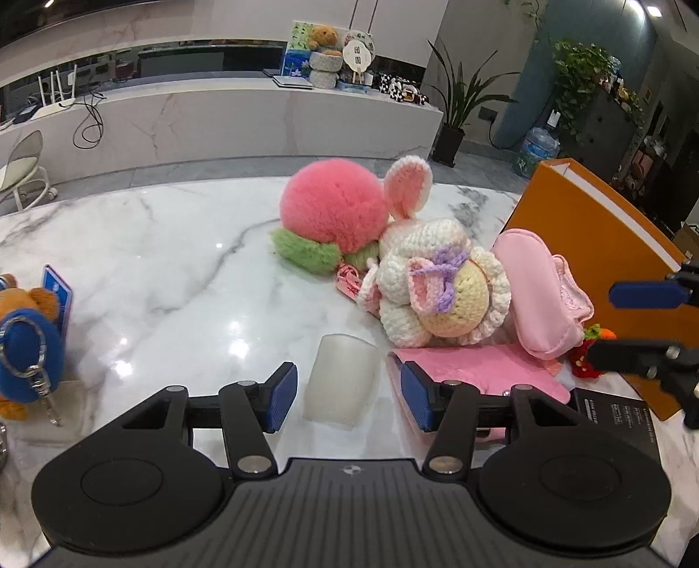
The frosted cup at pixel column 341, row 381 vs the marble table at pixel column 166, row 280, which is nearer the lens? Use a full sentence. Between the frosted cup at pixel column 341, row 381 and the marble table at pixel column 166, row 280, the one more in the foreground is the frosted cup.
Tell me which of the pink pompom toy at pixel column 334, row 210 and the crocheted doll at pixel column 441, row 293 sits nearer to the lens. Use a full sentence. Depth-wise, of the pink pompom toy at pixel column 334, row 210 and the crocheted doll at pixel column 441, row 293, the nearer is the crocheted doll.
In this picture, how far from the camera is the flat pink wallet at pixel column 476, row 367? No need to be exact. Use a full sentence. The z-distance from the camera to the flat pink wallet at pixel column 476, row 367 is 188 mm.
Work out how far the spot at column 475, row 368 is from the camera's viewpoint. No need to be exact. Use a full sentence. Measured from the camera, the spot at column 475, row 368 is 187 mm away.
Give the range difference of the spot at column 568, row 141 relative to the spot at column 369, row 156. No need to be exact. Use a full sentence. From the camera, the spot at column 568, row 141 is more distant than the spot at column 369, row 156 by 376 mm.
What's the z-distance of the spot at column 340, row 361 from the camera? No need to be exact. Use a full sentence. The distance between the camera and the spot at column 340, row 361 comes out to 186 mm.
what's the real distance the frosted cup at pixel column 341, row 381 to the flat pink wallet at pixel column 476, row 367
No need to be exact. Use a full sentence. The 3D distance between the frosted cup at pixel column 341, row 381 and the flat pink wallet at pixel column 476, row 367 comes to 84 mm.
Report the depth value at the spot at column 441, row 490. No need to be exact. Use a full sentence. The spot at column 441, row 490 appears at a camera distance of 53 mm.
